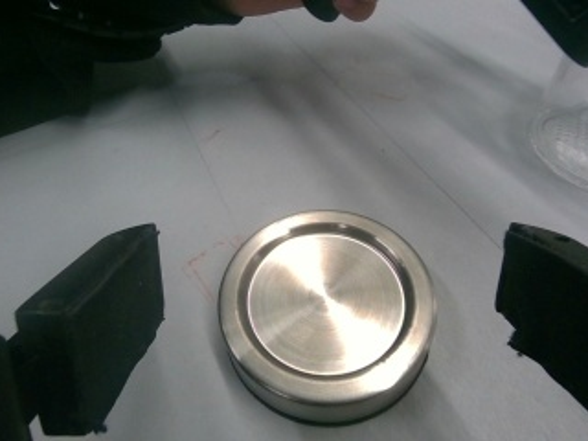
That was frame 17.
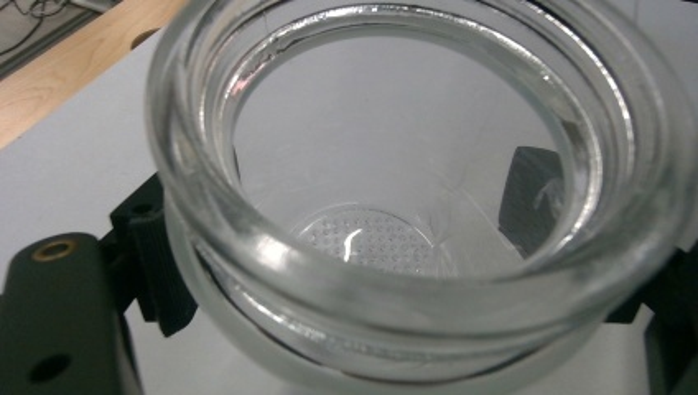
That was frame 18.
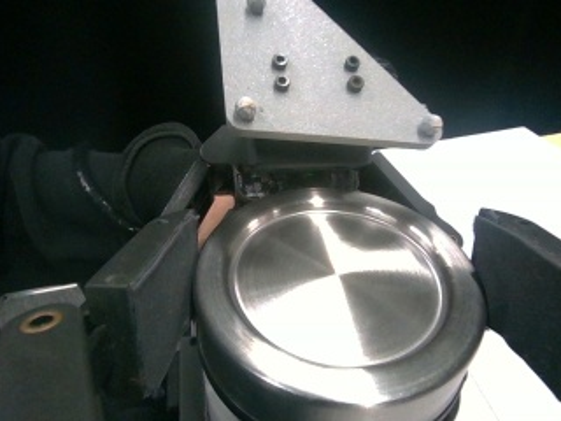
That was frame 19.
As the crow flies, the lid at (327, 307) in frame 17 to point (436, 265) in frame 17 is 0.054 metres.
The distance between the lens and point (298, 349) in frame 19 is 0.071 metres.
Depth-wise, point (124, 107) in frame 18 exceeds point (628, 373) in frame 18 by 0.108 metres.
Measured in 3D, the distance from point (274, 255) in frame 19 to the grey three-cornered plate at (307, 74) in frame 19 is 0.053 metres.
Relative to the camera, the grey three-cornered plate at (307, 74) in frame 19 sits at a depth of 0.106 metres.
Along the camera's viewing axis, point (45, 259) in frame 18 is 0.067 metres out.
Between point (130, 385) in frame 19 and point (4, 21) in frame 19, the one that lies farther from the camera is point (4, 21) in frame 19.
